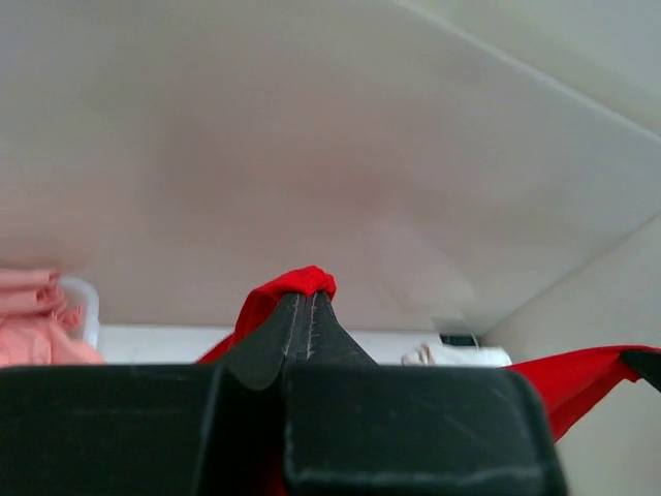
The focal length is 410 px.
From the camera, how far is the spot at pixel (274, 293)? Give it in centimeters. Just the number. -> 14.4
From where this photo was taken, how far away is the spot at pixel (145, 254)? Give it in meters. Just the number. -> 0.539
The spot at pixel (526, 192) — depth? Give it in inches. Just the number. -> 22.4
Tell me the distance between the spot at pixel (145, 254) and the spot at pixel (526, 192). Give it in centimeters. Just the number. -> 53.2
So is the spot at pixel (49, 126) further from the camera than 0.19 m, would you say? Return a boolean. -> True
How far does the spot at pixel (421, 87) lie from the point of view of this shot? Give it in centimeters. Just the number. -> 40.9
